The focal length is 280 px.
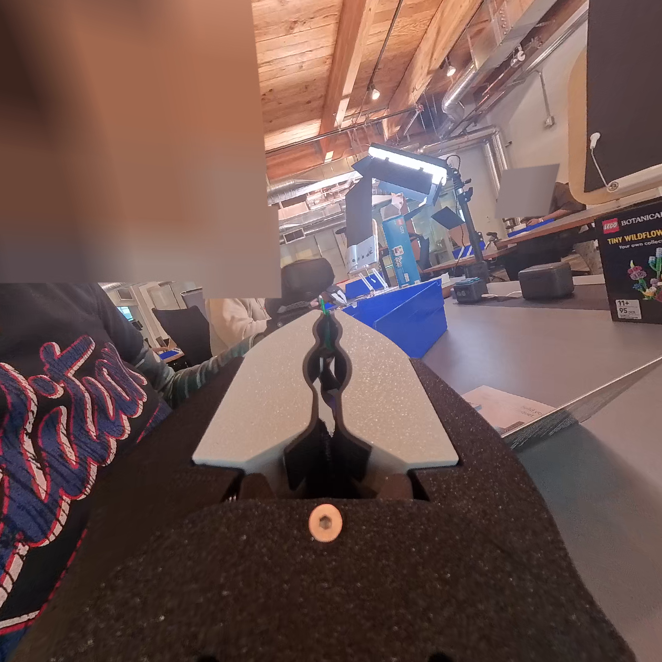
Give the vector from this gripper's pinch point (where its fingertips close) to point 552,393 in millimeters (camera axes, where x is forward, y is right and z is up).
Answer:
(118, 211, -67)

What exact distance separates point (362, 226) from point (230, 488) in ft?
4.878

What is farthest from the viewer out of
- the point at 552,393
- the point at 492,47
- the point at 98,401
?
the point at 492,47

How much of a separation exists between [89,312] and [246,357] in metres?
0.285

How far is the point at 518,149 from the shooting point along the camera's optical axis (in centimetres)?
482.7

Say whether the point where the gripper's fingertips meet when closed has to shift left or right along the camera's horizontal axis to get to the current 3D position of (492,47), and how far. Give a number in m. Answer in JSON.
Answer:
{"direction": "right", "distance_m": 1.748}

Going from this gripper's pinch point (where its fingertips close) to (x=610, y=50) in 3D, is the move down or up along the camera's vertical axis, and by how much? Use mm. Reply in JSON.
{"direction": "up", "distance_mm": 376}

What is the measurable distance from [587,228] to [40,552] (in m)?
2.558

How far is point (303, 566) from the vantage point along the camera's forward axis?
0.147 ft

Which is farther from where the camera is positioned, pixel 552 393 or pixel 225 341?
pixel 225 341

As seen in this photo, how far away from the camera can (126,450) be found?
231mm

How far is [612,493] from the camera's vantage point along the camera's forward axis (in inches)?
6.28

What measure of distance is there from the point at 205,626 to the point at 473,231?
3.763ft

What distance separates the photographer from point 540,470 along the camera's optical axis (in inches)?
7.46

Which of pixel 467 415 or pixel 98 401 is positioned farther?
pixel 98 401

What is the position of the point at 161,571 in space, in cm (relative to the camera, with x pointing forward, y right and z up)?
(4.4, -2.7, -3.8)

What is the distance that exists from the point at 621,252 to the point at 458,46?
5.330 metres

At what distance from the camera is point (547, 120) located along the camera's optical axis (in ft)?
13.824

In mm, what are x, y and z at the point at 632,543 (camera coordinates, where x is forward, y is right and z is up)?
(135, 146, -103)

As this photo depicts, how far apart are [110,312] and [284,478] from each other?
383mm

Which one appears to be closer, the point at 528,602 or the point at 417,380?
the point at 528,602

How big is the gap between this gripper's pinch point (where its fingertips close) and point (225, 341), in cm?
100.6

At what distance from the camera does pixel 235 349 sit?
394mm

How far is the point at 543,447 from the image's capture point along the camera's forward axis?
0.678 feet

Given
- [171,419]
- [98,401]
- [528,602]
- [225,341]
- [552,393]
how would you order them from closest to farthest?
[528,602] < [171,419] < [98,401] < [552,393] < [225,341]

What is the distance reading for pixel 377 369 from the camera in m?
0.091

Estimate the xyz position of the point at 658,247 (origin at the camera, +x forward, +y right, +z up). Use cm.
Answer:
(29.0, 34.2, 8.8)
